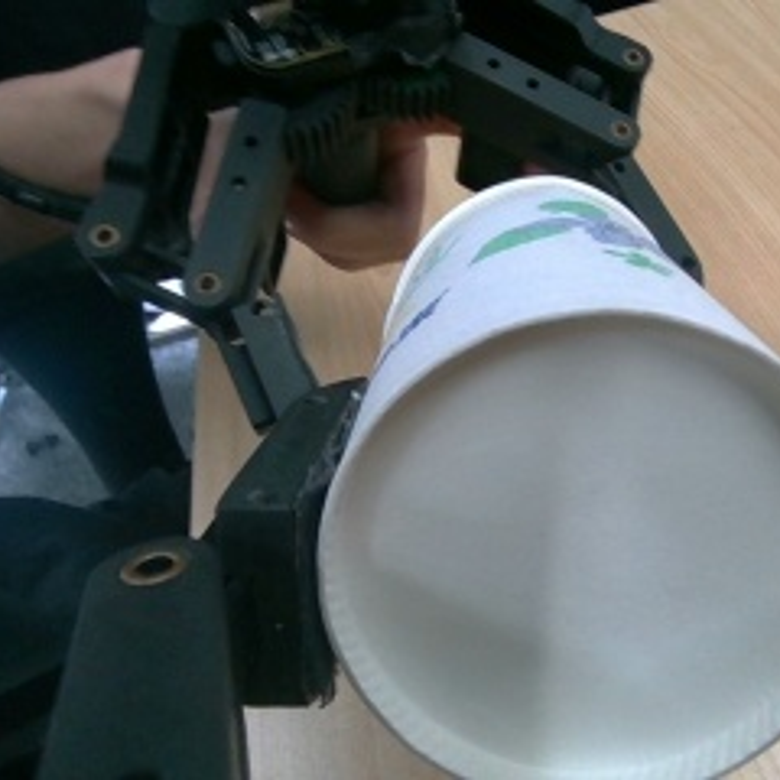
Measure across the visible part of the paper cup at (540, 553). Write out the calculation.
True size ~ 5.5 cm
Edges: (383, 720), (749, 332)
Size in the image = sqrt((749 - 383)**2 + (720 - 332)**2) = 533 px
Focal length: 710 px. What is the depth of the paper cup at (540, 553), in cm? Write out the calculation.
Depth = focal length * true size / size in the image = 710 * 5.5 / 533 = 7.3 cm
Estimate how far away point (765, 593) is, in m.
0.077
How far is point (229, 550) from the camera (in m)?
0.072
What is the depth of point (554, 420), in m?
0.071
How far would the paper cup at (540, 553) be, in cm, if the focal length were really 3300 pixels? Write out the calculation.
Depth = focal length * true size / size in the image = 3300 * 5.5 / 533 = 34.1 cm
